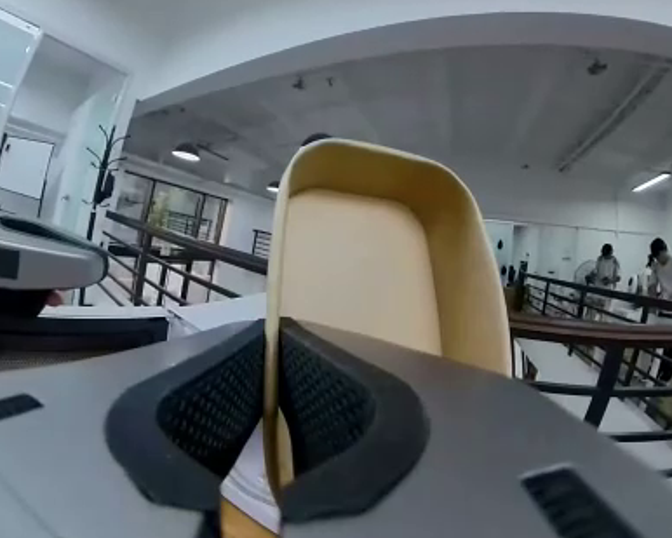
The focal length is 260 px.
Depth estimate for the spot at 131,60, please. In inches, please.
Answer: 54.7 inches
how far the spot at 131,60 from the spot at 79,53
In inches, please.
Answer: 19.3 inches
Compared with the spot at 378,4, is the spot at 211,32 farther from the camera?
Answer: yep
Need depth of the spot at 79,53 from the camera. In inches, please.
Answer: 39.8 inches
